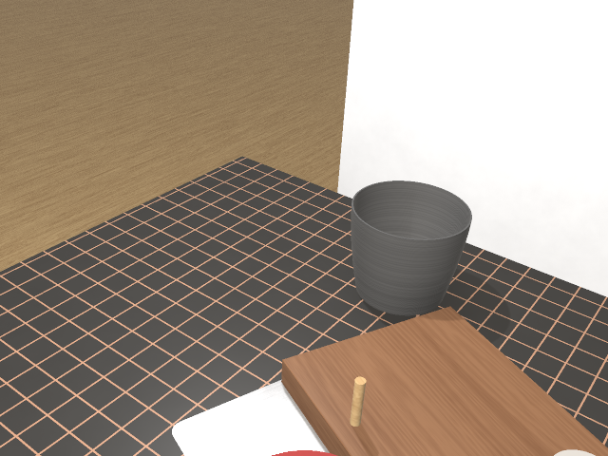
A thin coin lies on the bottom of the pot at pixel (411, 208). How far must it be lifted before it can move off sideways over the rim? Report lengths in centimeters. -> 7.9 cm
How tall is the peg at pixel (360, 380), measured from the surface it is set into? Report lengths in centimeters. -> 3.9 cm
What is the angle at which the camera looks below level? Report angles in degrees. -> 31 degrees
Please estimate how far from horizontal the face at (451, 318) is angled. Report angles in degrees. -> 0 degrees
